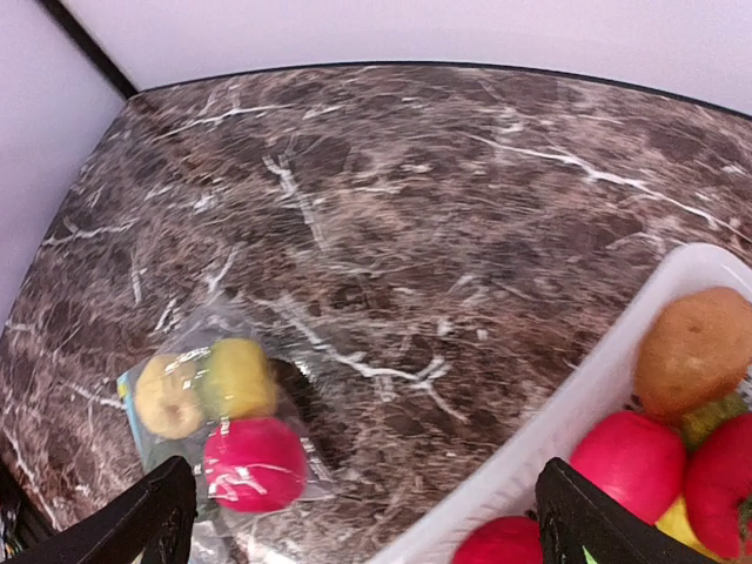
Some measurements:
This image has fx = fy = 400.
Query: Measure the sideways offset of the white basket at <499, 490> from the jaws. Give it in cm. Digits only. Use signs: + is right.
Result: 6.7
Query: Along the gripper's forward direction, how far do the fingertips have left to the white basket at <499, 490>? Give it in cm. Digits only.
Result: 5.2
